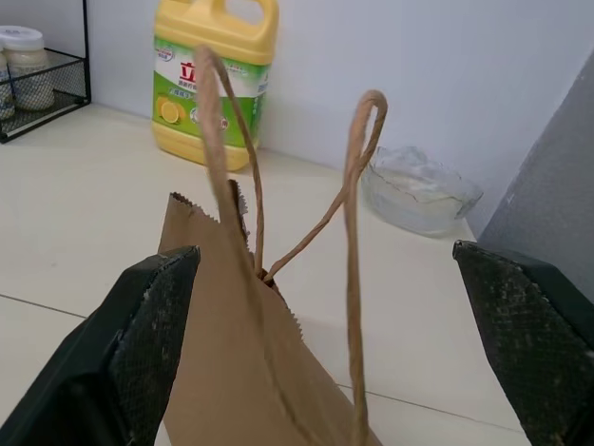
Query: Kindly provide the distance between the surface at (x=505, y=188) and the surface at (x=188, y=25). Report lengths in centimetres. Just the number.
Result: 52.7
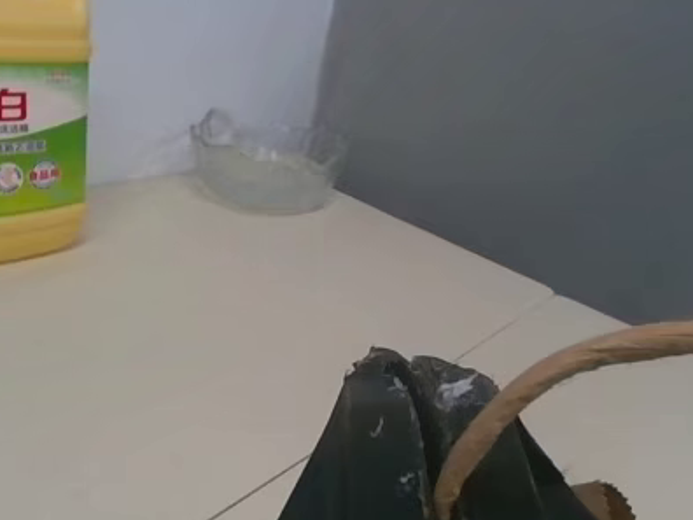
Query: Kindly provide the distance between the surface at (x=406, y=449) and the surface at (x=357, y=95). Report lengths in centimetres. Just the number.
Result: 83.8
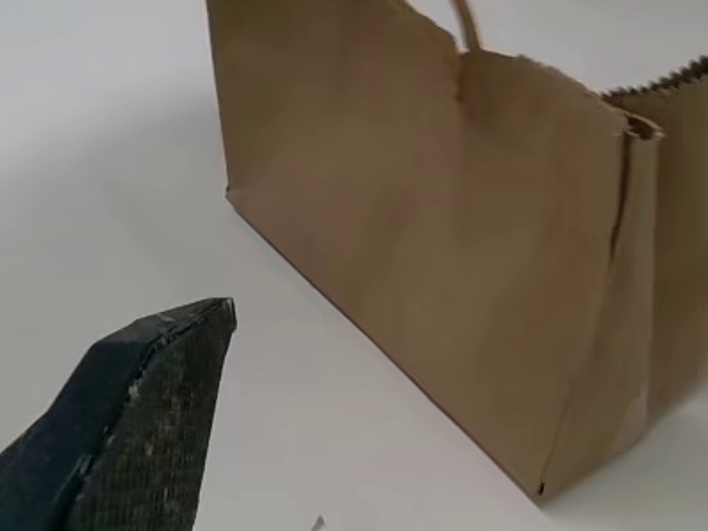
Query: Kindly provide the distance between the surface at (x=143, y=227) and the surface at (x=560, y=433). Report lengths in centimetres. Just the number.
Result: 22.3
